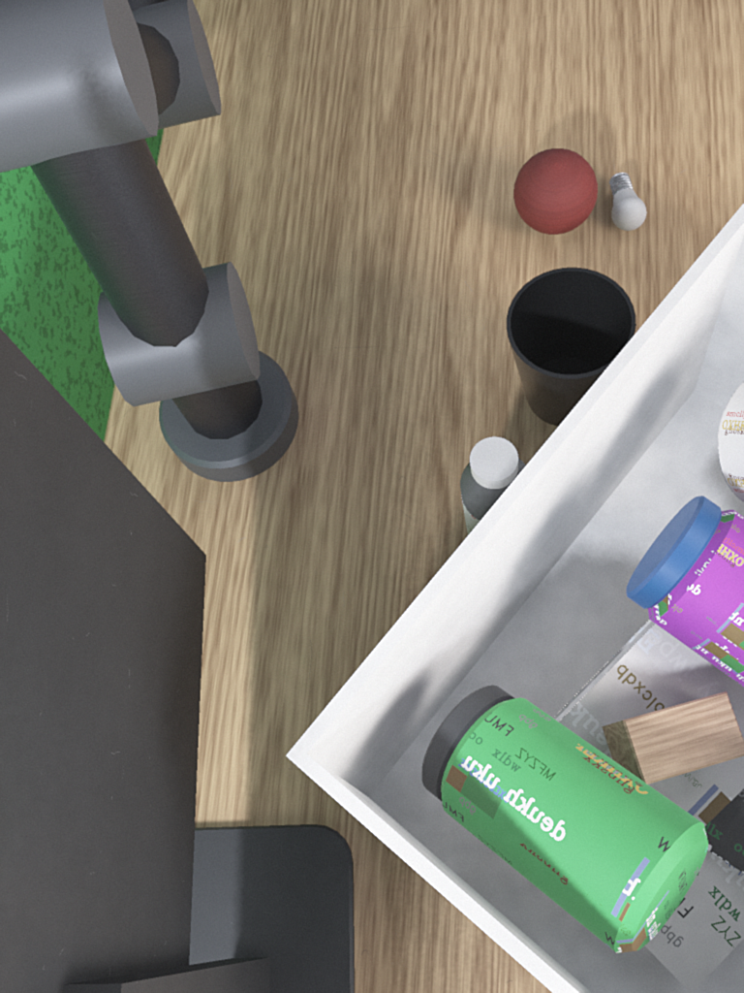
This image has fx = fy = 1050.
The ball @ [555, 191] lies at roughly 0.810 metres from the camera.
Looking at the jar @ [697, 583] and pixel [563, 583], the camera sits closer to the jar @ [697, 583].
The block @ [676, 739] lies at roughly 0.583 metres from the camera.
